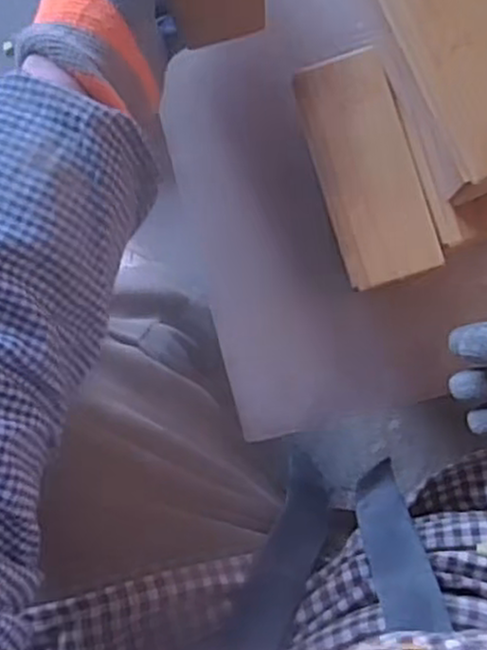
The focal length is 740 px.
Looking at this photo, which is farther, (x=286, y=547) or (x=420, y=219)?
(x=286, y=547)

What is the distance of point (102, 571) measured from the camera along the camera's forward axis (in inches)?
15.62

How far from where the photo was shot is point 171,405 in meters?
0.450

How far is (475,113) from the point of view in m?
0.312

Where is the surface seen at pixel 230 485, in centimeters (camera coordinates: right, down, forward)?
(-0.7, 9.5, 45.0)

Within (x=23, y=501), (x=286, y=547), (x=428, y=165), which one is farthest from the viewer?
(x=286, y=547)

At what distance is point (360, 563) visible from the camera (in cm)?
42.3

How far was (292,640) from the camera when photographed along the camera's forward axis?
0.404 meters

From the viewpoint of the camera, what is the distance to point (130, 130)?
0.320 m

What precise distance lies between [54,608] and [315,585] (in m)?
0.141

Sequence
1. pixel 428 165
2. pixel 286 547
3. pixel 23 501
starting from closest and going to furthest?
pixel 23 501, pixel 428 165, pixel 286 547

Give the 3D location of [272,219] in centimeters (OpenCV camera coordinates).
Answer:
(1.9, -6.9, 47.6)

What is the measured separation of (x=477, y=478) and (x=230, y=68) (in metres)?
0.300

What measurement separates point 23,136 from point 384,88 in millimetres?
194

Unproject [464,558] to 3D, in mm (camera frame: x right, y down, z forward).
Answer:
(121, 126, 406)

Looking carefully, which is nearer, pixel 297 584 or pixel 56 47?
pixel 56 47

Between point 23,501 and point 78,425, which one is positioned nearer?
point 23,501

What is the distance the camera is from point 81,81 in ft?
1.044

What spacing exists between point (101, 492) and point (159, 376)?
8.2cm

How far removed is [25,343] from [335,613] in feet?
0.751

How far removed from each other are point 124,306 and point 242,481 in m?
0.244

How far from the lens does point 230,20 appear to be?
14.71 inches

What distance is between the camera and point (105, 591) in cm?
39.6
